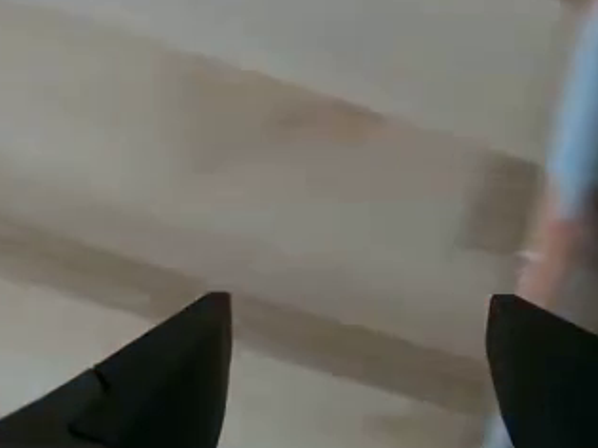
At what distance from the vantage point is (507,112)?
17.0cm

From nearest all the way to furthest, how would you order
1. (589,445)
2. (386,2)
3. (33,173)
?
(589,445), (386,2), (33,173)

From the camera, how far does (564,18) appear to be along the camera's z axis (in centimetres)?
16.1

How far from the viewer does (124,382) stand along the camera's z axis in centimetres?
7.1

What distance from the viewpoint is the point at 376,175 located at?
17.8 centimetres

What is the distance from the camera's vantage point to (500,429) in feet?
0.649

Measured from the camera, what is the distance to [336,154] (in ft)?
0.580

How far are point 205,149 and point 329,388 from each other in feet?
0.287

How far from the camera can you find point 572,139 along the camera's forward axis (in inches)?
6.57

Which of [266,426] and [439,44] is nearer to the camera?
[439,44]

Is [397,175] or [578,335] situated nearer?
[578,335]

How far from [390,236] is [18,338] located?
126mm

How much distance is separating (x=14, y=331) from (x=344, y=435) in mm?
115

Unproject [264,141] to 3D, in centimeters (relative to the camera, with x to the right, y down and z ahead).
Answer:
(-1.0, -2.4, 17.7)

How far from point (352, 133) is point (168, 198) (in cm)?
5.8

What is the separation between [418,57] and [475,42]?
0.051 ft

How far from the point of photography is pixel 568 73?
16.5 cm

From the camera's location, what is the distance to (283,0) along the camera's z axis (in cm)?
16.3

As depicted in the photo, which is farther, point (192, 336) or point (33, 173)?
point (33, 173)

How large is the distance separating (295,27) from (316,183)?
44mm

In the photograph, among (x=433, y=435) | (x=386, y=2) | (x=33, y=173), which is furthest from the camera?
(x=433, y=435)

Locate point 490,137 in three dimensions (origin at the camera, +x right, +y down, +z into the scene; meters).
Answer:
(0.054, -0.024, 0.172)

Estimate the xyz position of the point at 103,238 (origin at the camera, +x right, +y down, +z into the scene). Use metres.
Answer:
(-0.060, 0.004, 0.190)
